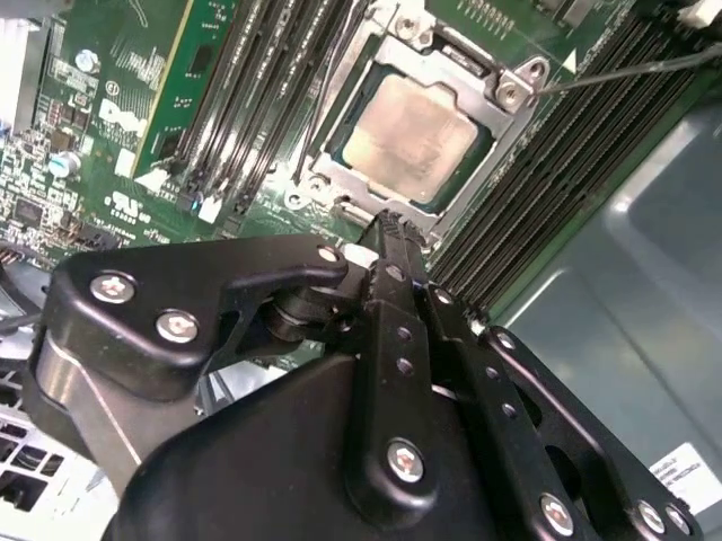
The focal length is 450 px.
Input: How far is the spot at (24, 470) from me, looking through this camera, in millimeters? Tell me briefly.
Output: From where the picture was taken, the spot at (24, 470) is about 205 mm away.
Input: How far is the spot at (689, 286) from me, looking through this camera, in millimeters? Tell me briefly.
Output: From where the picture was taken, the spot at (689, 286) is about 148 mm away.
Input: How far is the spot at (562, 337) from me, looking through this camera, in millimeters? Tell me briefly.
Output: From where the picture was taken, the spot at (562, 337) is about 188 mm away.
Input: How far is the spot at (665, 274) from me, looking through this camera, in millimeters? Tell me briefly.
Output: From where the picture was taken, the spot at (665, 274) is about 158 mm away.
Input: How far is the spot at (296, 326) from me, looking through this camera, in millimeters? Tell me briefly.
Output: From where the picture was taken, the spot at (296, 326) is about 107 mm away.
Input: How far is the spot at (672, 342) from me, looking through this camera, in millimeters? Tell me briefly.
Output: From where the picture was taken, the spot at (672, 342) is about 144 mm away.
